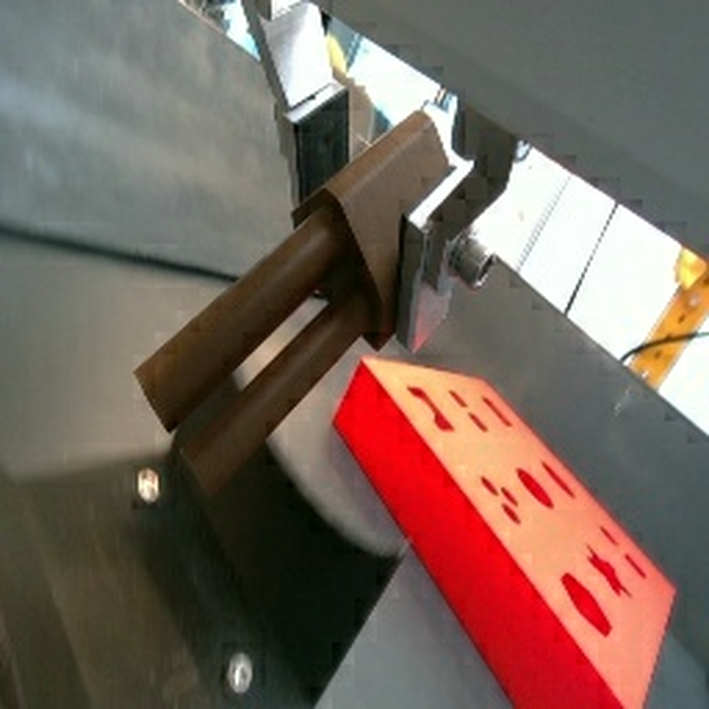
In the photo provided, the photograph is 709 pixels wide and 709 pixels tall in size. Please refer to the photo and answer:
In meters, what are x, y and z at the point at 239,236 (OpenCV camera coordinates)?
(-0.110, -0.091, 0.443)

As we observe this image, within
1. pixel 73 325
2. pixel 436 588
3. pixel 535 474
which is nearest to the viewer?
pixel 73 325

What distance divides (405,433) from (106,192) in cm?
26.8

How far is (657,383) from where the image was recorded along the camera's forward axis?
513mm

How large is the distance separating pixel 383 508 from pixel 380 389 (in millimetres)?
65

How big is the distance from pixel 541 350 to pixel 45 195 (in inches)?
20.30

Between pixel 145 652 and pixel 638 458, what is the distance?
1.672 feet

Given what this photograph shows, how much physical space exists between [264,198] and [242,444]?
0.408 metres

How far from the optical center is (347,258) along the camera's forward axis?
119 millimetres

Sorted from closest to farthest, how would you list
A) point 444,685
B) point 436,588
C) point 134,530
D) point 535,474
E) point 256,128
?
point 134,530
point 444,685
point 436,588
point 535,474
point 256,128

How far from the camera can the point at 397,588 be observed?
262mm

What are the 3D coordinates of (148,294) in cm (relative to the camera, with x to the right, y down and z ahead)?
(-15.2, -3.4, 32.9)

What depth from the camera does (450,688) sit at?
231 mm

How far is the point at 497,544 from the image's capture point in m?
0.261

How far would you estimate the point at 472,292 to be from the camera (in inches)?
22.97

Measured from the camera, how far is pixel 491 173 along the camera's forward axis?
10.3cm

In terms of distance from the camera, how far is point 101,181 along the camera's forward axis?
13.02 inches

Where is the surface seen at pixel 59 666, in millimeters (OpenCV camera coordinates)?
(-86, 70, 128)

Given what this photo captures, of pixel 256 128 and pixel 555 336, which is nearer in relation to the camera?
pixel 256 128

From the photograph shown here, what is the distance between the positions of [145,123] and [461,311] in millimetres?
408

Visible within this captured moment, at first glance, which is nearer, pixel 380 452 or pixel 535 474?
pixel 380 452

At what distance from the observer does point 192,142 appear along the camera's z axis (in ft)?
1.338

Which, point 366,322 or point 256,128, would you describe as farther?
point 256,128
